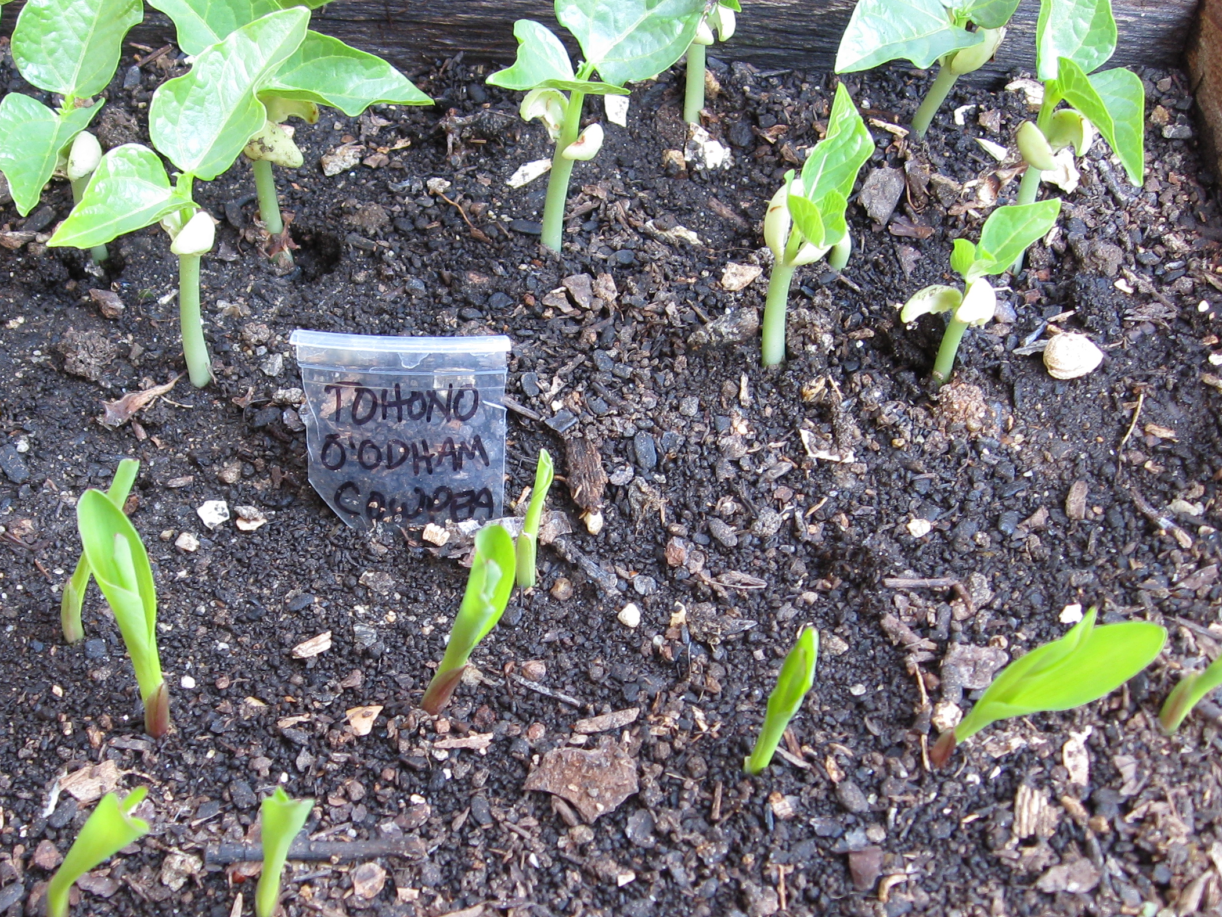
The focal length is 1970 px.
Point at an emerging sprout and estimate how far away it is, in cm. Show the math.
Location: (812, 216)
Endpoints: (763, 364), (846, 87)
Size in pixels = sqrt((846 - 763)**2 + (364 - 87)**2) = 289 px
True size ~ 7.5 cm
Depth = focal length * true size / size in pixels = 1970 * 7.5 / 289 = 51.1 cm
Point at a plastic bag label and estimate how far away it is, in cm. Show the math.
Location: (405, 427)
Endpoints: (295, 357), (503, 474)
Size in pixels = sqrt((503 - 295)**2 + (474 - 357)**2) = 239 px
True size ~ 6.2 cm
Depth = focal length * true size / size in pixels = 1970 * 6.2 / 239 = 51.1 cm
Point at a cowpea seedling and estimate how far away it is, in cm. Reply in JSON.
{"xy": [611, 51], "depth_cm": 54.8}
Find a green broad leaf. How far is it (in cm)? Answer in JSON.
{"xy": [1072, 0], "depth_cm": 53.8}
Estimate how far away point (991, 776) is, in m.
0.478
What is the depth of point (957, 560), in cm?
51.6
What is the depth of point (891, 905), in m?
0.461
